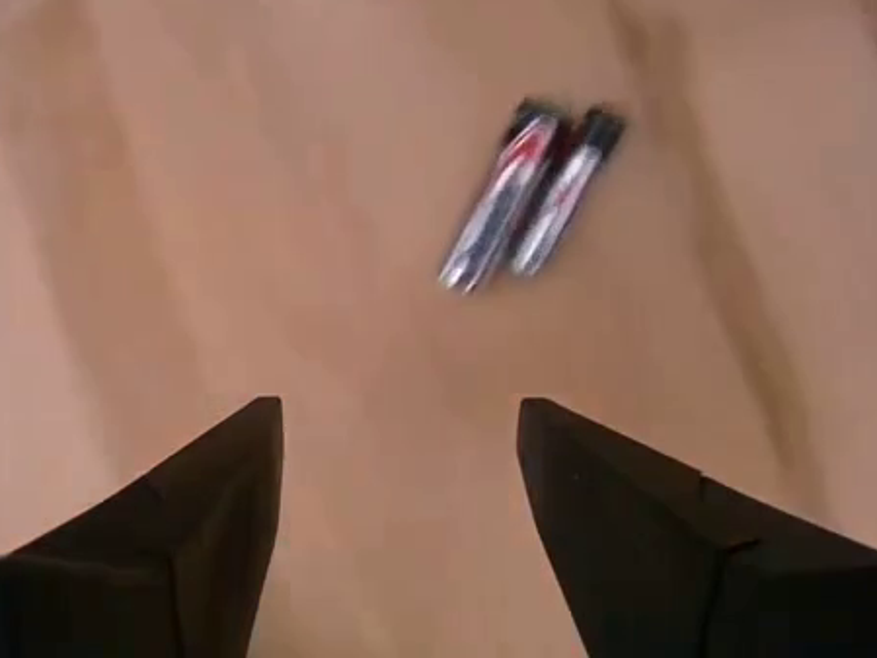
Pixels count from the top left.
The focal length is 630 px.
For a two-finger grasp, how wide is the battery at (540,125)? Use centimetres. 1.2
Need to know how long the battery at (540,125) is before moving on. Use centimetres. 5.2
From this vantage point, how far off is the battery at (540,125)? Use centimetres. 15.7
